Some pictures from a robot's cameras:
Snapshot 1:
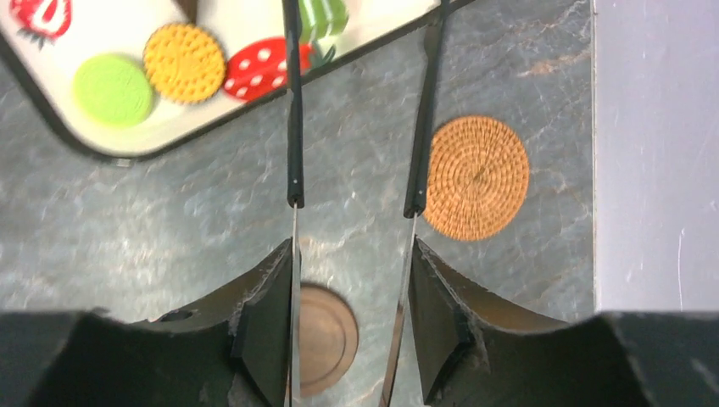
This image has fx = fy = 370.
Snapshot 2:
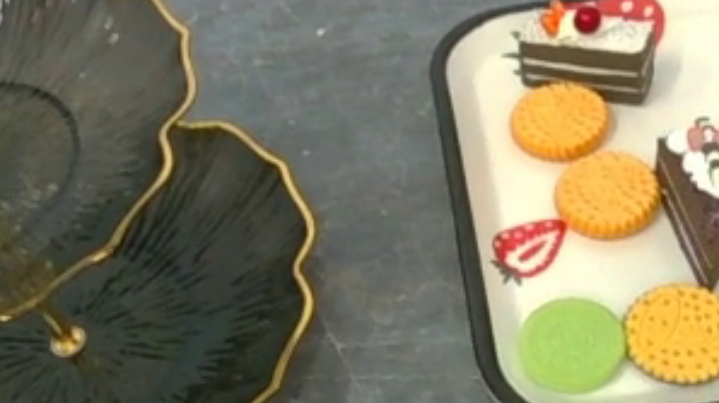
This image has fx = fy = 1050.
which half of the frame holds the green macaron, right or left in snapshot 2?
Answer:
Right
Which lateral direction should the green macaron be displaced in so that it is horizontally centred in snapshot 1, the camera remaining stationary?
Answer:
Right
